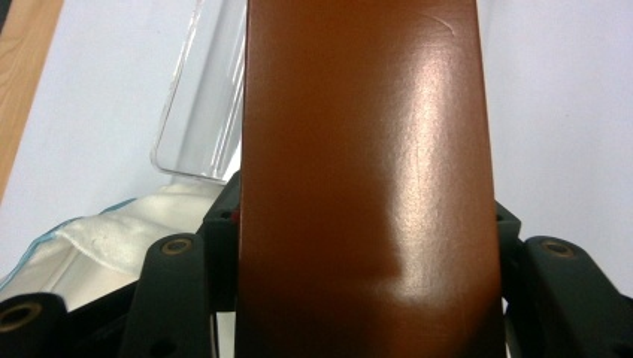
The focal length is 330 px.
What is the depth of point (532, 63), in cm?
24.0
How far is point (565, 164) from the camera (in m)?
0.227
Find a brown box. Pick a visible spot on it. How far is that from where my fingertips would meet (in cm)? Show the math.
Where the fingertips would meet: pixel (345, 184), depth ≈ 11.2 cm
Brown box: pixel (366, 172), depth ≈ 7.2 cm
Forward = object depth − fingertip depth = 7.2 − 11.2 = -4.0 cm
Right of the fingertips ≈ 0.1 cm
Down from the fingertips ≈ -0.3 cm
Distance = √(forward² + right² + down²) = √((-4.0)² + 0.1² + (-0.3)²) = 4.0 cm
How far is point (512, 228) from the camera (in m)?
0.078
